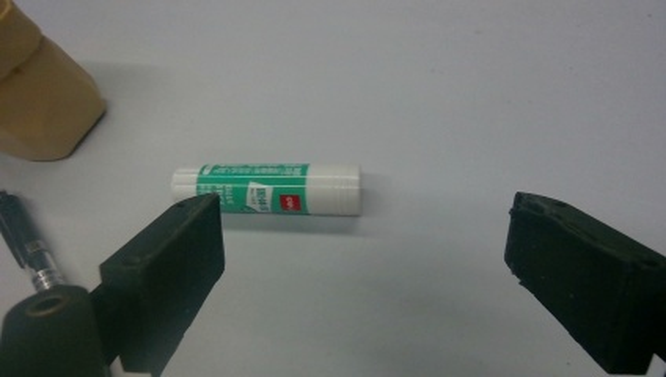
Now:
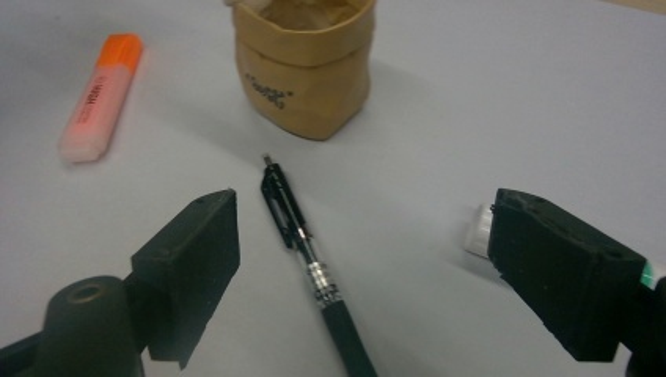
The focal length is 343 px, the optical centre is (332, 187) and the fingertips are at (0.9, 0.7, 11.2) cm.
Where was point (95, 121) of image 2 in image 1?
out of view
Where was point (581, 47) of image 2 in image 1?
out of view
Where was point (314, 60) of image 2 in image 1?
out of view
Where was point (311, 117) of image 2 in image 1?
[27, 140]
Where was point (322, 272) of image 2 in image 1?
[46, 277]
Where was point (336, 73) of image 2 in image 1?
[12, 92]
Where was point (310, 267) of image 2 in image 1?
[35, 276]
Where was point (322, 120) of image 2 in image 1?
[42, 139]
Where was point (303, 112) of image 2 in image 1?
[16, 138]
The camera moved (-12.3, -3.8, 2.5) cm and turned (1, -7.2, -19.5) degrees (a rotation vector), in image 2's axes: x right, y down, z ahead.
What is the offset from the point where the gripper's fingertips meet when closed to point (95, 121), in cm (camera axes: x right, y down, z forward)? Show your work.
In image 1: out of view, so can't triangulate
Estimated depth: about 21.1 cm
Right of the camera = (x - centre x) * depth / focal length = (95 - 332) * 21.1 / 343 = -14.6 cm
Down from the camera = (y - centre y) * depth / focal length = (121 - 187) * 21.1 / 343 = -4.1 cm
From the fingertips = (right, down, depth) - fingertips = (-14.6, -4.1, 21.1) - (0.9, 0.7, 11.2) = (-15.5, -4.8, 9.9) cm
Between the fingers? no
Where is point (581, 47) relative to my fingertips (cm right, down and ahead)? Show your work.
In image 1: out of view, so can't triangulate
Estimated depth: about 26.4 cm
Right of the camera: about 19.5 cm
Down from the camera: about -10.9 cm
From the fingertips = (right, down, depth) - fingertips = (19.5, -10.9, 26.4) - (0.9, 0.7, 11.2) = (18.6, -11.6, 15.2) cm
Between the fingers? no
